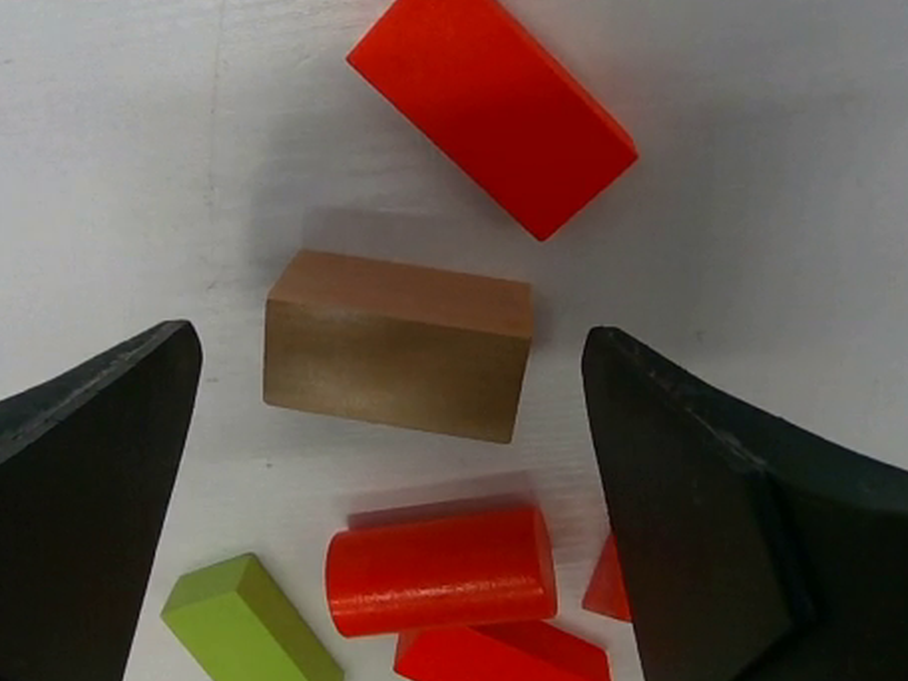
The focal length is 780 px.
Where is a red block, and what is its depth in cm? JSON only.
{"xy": [454, 62], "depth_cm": 13.4}
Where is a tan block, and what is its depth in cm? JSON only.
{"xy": [379, 341], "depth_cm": 14.5}
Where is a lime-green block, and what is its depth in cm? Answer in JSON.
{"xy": [224, 610], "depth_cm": 19.6}
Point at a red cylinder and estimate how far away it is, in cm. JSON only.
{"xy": [472, 568], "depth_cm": 17.2}
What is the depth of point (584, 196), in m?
0.141
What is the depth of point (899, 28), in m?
0.134
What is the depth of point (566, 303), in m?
0.163
